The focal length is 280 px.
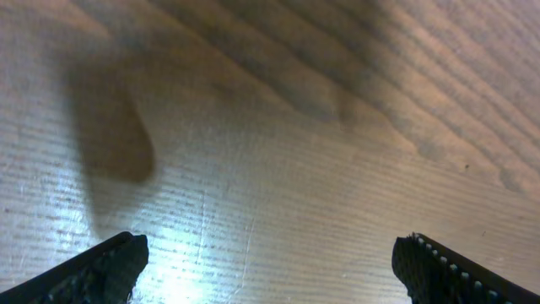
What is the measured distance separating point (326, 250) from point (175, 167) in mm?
96

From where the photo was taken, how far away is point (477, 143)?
0.173m

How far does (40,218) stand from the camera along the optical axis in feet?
0.352

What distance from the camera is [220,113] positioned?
119 mm

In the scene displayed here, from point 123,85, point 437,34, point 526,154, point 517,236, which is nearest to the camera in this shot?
point 123,85

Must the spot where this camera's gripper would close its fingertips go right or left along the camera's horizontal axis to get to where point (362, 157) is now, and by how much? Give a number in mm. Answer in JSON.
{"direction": "right", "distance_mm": 50}

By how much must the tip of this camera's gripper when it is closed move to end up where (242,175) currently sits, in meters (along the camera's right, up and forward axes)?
(-0.013, 0.023, 0.034)

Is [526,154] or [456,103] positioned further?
[526,154]

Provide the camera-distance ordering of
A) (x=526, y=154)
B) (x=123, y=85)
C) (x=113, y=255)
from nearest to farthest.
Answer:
1. (x=113, y=255)
2. (x=123, y=85)
3. (x=526, y=154)

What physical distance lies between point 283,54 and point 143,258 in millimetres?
104

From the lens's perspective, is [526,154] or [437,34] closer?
[437,34]

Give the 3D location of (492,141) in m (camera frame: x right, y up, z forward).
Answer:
(0.144, 0.007, 0.177)

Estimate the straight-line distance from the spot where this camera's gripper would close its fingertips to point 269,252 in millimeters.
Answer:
53

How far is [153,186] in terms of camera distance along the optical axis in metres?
0.118

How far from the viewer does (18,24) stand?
91 millimetres

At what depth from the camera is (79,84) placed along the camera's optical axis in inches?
3.94

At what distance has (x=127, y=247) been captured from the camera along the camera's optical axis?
0.090m

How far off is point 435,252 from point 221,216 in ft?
0.291

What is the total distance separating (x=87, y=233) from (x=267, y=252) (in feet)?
0.274

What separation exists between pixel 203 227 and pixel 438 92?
146mm

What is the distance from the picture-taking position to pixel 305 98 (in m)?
0.129

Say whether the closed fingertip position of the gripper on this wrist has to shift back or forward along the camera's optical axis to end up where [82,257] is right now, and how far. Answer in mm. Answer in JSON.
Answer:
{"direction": "back", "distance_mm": 23}

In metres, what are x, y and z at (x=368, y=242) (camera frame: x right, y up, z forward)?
(0.058, -0.054, 0.165)

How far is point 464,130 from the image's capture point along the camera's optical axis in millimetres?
167

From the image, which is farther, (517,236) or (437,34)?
(517,236)

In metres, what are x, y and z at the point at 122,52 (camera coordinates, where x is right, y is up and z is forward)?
(-0.056, 0.037, 0.102)

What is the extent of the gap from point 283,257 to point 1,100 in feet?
0.447
